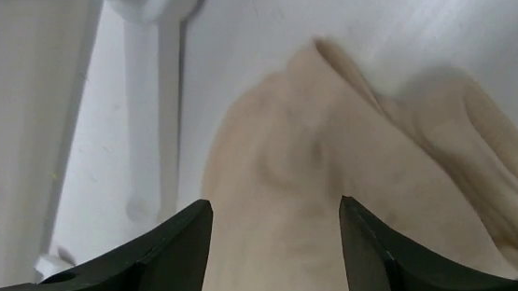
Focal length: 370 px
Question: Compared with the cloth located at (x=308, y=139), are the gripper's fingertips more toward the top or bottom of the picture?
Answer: Bottom

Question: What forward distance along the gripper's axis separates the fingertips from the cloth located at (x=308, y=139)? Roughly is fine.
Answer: 7 cm

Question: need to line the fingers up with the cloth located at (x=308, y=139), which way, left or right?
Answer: Right

